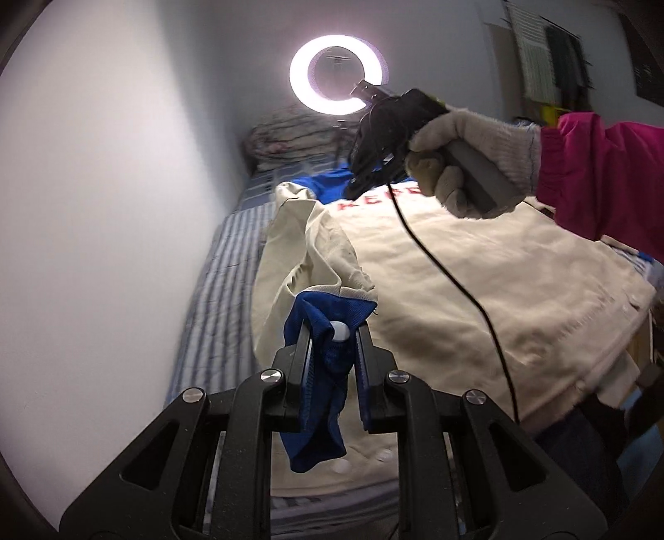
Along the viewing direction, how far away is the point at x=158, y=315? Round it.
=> 32 centimeters
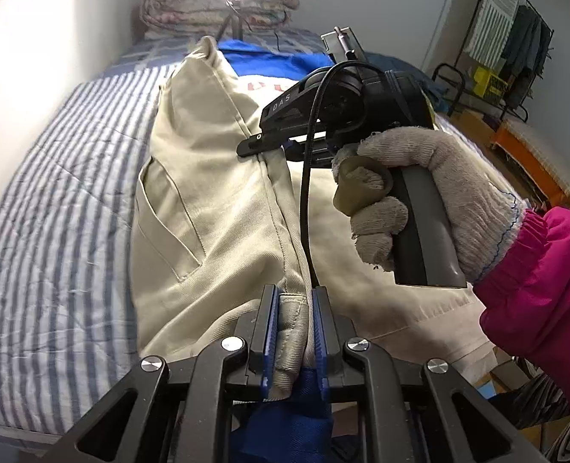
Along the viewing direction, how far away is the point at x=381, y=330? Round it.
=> 19 centimeters
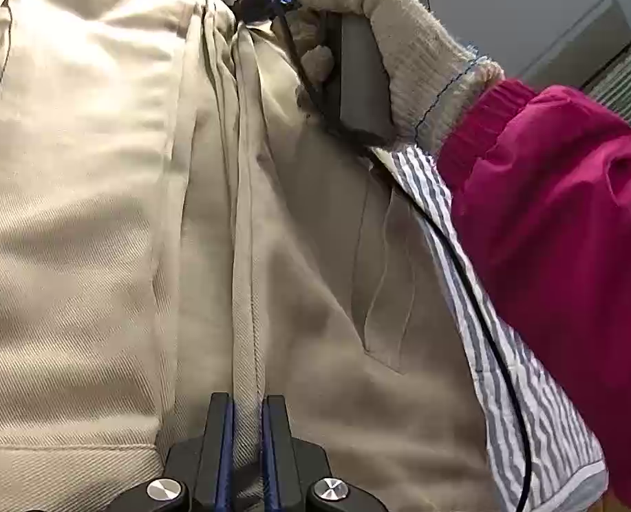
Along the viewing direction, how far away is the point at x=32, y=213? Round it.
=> 11 centimeters
